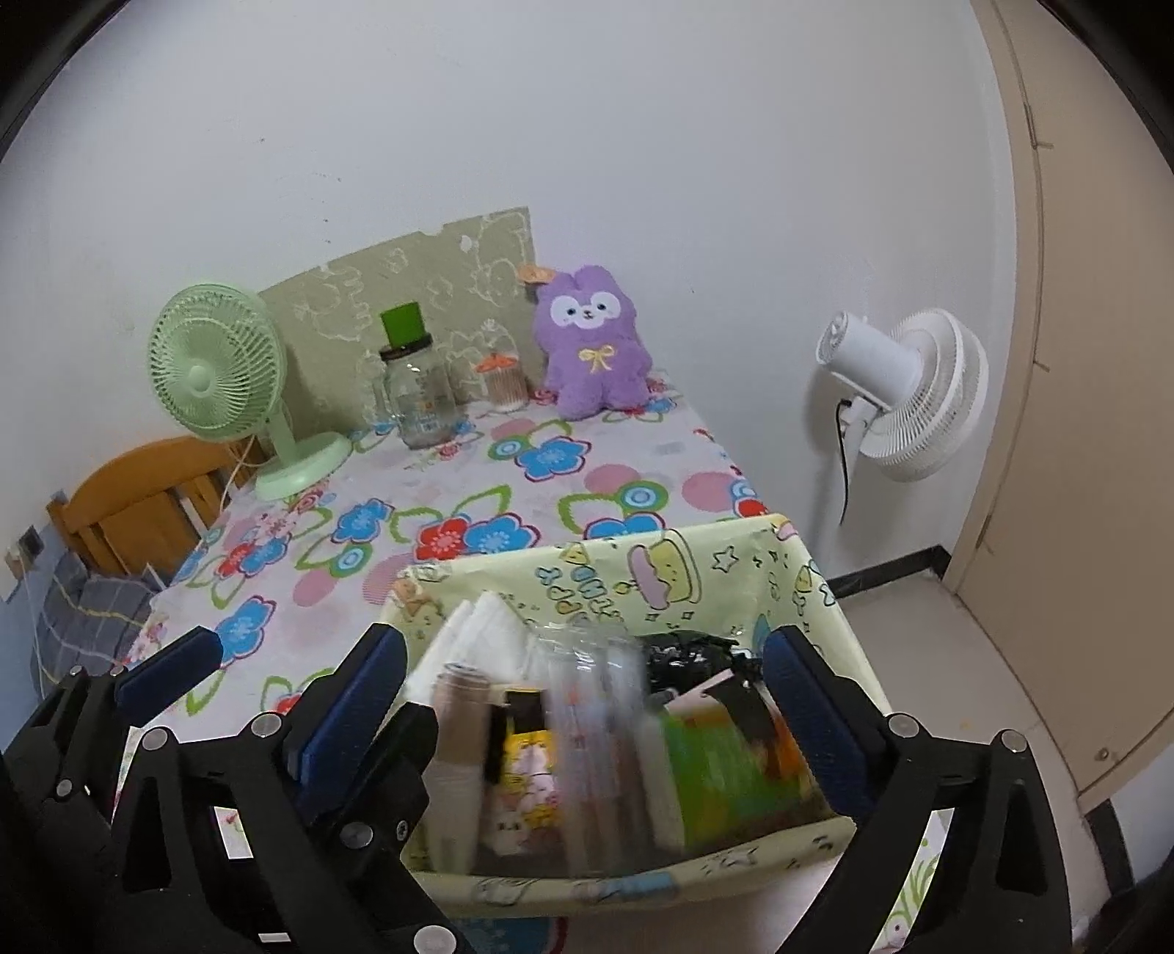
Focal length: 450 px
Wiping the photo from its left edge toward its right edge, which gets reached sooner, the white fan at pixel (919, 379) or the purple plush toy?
the purple plush toy
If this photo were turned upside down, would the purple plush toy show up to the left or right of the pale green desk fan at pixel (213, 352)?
left
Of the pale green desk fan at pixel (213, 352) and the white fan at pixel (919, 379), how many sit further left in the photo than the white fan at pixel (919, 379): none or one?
one
